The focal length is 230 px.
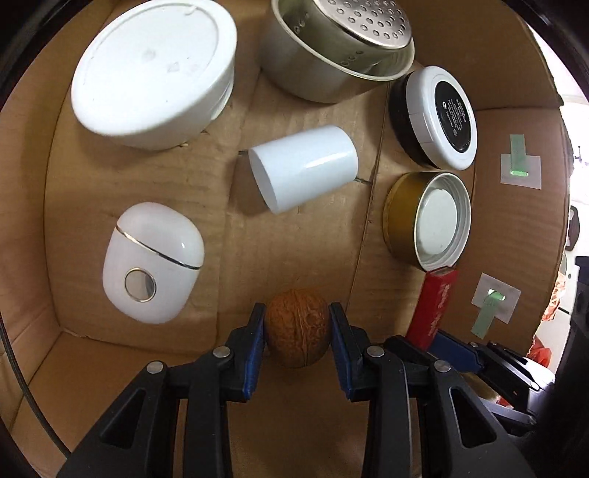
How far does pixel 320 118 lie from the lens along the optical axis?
0.362 feet

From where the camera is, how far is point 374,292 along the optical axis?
0.496 feet

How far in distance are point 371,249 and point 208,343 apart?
0.391 ft

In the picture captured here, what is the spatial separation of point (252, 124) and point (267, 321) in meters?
0.098

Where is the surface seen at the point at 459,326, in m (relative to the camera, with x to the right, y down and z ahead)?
(0.150, 0.071, 0.157)

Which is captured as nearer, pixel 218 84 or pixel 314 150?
pixel 218 84

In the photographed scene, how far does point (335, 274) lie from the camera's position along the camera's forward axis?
0.456ft

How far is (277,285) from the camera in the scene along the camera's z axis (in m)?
0.129

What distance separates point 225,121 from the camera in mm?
96

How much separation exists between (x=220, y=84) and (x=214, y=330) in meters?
0.126

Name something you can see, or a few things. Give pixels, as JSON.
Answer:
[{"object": "cardboard box", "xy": [515, 228]}]

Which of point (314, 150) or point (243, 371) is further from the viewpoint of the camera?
point (314, 150)

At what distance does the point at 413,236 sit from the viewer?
0.377ft

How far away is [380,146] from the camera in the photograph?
0.411ft

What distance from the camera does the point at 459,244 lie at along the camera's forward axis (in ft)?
0.447

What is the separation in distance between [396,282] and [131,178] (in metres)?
0.182

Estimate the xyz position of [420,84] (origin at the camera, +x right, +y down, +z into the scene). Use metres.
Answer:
(0.075, -0.098, 0.092)

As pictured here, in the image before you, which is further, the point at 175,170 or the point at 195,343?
the point at 195,343
